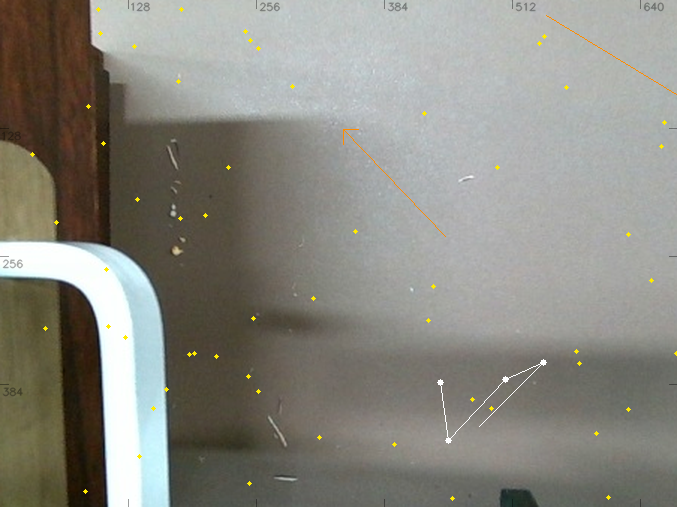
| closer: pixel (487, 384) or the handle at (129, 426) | The handle at (129, 426). |
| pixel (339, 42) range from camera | 268 mm. |
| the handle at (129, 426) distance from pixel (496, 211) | 188 mm. |
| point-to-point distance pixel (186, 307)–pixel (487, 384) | 150 mm. |
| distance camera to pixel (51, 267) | 124 mm. |
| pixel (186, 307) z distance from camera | 289 mm. |
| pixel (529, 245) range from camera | 255 mm. |
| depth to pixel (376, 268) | 270 mm. |
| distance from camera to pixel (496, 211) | 258 mm. |
